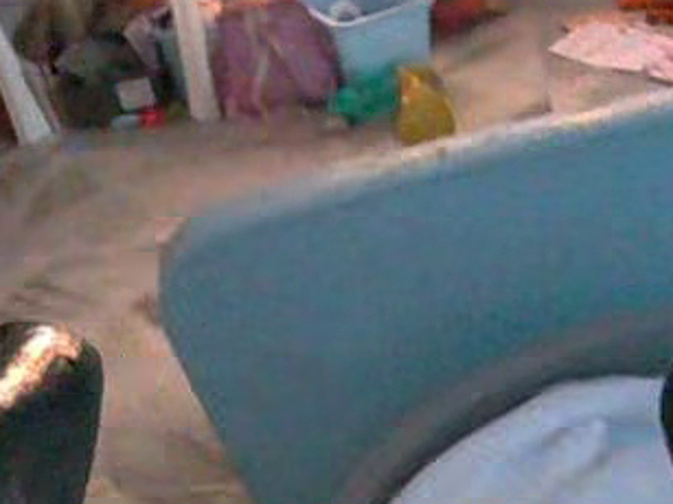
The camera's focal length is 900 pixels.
Q1. I'm trying to tell which is farther from the camera, pixel column 406, row 211 or pixel column 16, row 395.
A1. pixel column 406, row 211

Q2. Estimate the camera's range to pixel column 426, row 237. (in centimeters) Number only.
A2. 35.5

Q3. How far away from the viewer does pixel column 470, row 347 sit in centimeters? Number only.
A3. 37.1

Q4. For this image, determine the depth of pixel column 362, row 378. (in centimeters) Number only.
A4. 37.1

Q5. Depth reading at pixel column 301, row 465 in centimeters? Number only.
A5. 38.4

Q6. Please report the distance between the lens and pixel column 606, row 150. (in centimeters) Number only.
A6. 35.5

